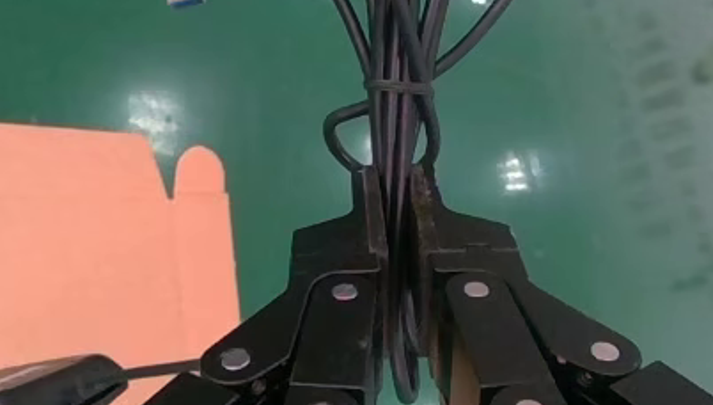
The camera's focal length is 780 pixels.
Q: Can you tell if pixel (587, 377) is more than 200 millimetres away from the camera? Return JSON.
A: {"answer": false}
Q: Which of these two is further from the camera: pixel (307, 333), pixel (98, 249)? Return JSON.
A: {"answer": "pixel (98, 249)"}
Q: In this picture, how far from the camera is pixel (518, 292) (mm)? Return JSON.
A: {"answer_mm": 116}
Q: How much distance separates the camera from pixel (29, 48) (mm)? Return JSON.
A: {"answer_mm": 587}
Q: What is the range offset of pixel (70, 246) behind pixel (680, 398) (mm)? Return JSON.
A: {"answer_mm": 410}
